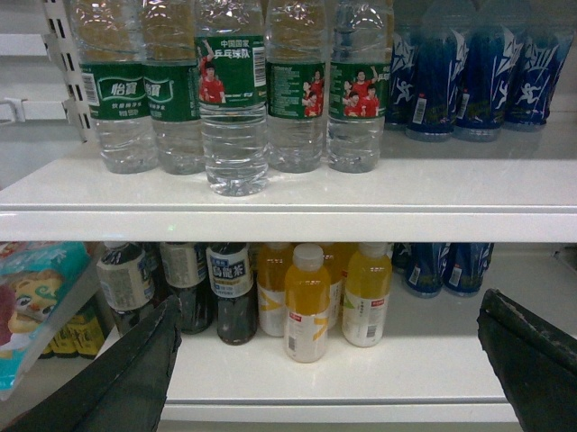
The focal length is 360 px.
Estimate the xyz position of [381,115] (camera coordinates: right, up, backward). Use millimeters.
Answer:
(93, 119, -389)

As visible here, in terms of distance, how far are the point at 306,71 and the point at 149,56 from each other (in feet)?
0.506

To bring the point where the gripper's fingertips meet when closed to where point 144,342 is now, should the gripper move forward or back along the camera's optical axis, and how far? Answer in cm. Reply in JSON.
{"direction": "back", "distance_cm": 2.2}

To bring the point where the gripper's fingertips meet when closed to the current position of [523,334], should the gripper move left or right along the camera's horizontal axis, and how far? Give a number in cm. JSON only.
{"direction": "right", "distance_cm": 4.3}

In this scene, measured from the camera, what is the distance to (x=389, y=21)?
35.7 cm

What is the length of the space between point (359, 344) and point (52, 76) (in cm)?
67.2

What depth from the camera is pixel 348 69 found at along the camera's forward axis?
36.2 cm

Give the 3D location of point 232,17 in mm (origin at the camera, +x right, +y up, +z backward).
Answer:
(-52, 171, -293)

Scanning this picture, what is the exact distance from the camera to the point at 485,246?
629 mm

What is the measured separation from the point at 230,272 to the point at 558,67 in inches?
22.53

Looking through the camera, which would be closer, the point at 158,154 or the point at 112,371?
the point at 112,371

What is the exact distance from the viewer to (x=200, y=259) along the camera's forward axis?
1.766 feet

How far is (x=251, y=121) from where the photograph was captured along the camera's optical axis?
0.327 metres

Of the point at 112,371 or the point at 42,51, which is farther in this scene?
the point at 42,51

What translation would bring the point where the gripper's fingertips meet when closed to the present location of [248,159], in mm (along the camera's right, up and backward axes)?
(-54, 86, -242)

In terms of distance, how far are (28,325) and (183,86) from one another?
39.5 centimetres

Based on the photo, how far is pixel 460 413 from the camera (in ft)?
1.634

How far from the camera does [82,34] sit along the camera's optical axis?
0.344 metres

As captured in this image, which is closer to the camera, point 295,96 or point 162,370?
point 162,370

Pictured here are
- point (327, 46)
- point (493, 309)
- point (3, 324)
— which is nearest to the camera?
point (493, 309)

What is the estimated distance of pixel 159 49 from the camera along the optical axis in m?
0.347

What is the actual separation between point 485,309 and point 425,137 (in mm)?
479

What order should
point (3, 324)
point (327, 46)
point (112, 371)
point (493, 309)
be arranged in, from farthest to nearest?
point (3, 324)
point (327, 46)
point (493, 309)
point (112, 371)

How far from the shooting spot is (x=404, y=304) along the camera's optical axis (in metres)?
0.660

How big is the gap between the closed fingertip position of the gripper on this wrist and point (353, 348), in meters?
0.505

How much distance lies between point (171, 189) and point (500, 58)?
0.454 m

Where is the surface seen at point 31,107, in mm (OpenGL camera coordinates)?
(-445, 200, -603)
